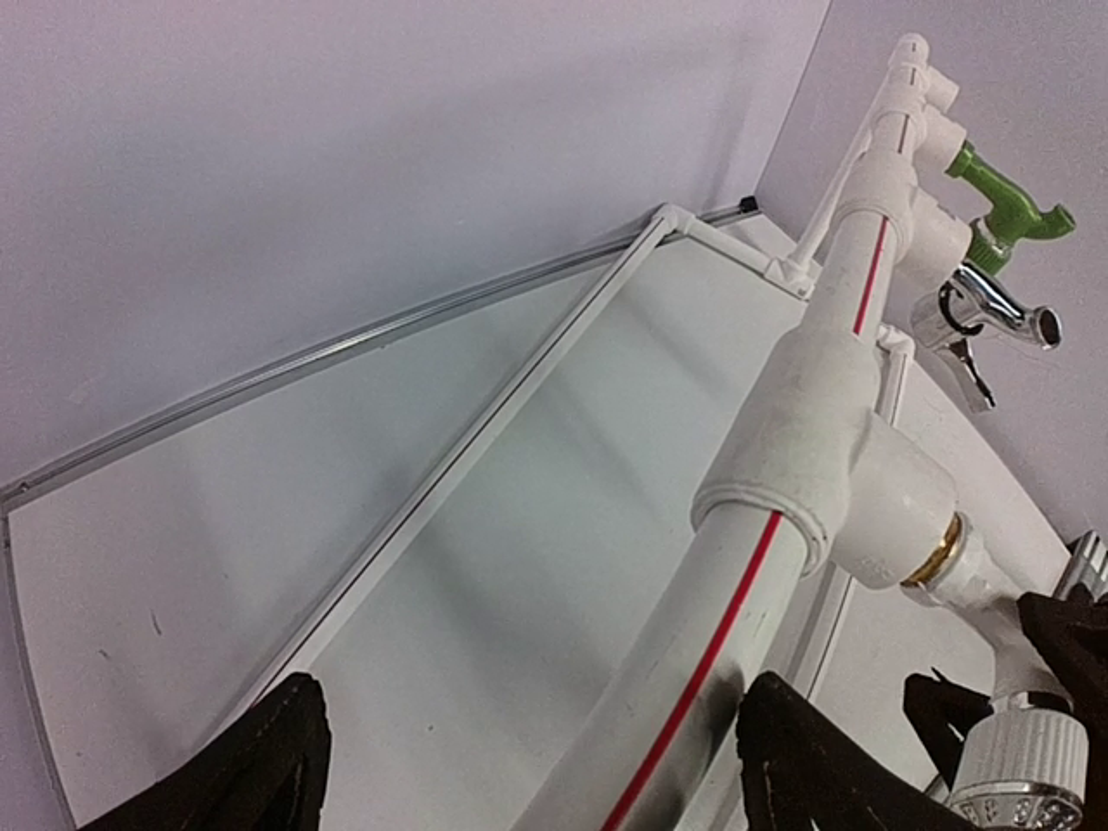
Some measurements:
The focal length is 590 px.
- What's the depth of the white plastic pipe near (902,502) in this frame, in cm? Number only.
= 12.3
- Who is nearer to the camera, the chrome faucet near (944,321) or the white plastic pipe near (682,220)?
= chrome faucet
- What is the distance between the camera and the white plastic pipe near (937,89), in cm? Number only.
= 36.1
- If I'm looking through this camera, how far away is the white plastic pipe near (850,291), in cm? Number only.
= 16.8
